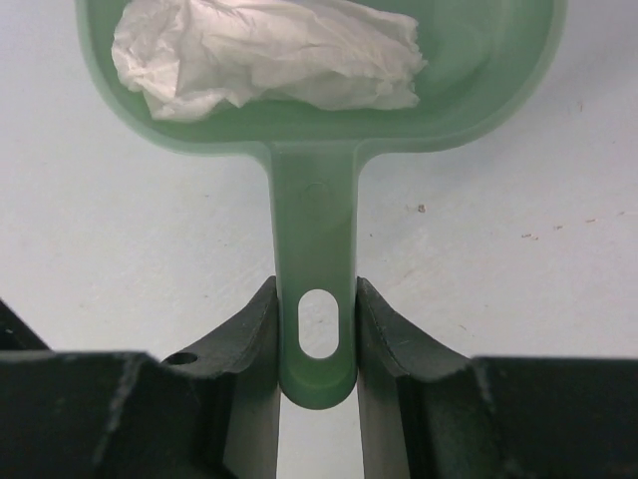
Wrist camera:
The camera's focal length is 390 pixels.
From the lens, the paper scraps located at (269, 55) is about 0.124 m away.
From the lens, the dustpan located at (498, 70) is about 0.133 m away.
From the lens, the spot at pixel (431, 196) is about 0.209 m away.
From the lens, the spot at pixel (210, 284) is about 0.237 m away.
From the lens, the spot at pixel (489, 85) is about 0.134 m away.
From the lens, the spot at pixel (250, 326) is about 0.099 m away.
